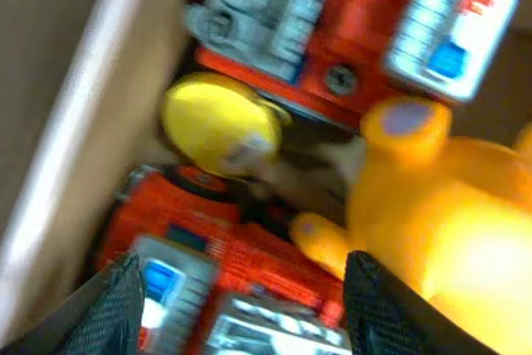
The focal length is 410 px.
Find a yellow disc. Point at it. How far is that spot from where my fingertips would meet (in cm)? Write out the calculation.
Where the fingertips would meet: at (242, 274), depth ≈ 9.5 cm
Yellow disc: at (221, 123), depth ≈ 16.9 cm
Ahead = object depth − fingertip depth = 16.9 − 9.5 = 7.4 cm
Right of the fingertips ≈ -0.9 cm
Down from the fingertips ≈ -3.6 cm
Distance = √(ahead² + right² + down²) = √(7.4² + (-0.9)² + (-3.6)²) = 8.3 cm
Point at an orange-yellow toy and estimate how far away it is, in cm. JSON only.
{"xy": [484, 217], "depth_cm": 10.3}
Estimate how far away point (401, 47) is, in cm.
10.7
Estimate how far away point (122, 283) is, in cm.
8.0
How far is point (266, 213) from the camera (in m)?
0.177
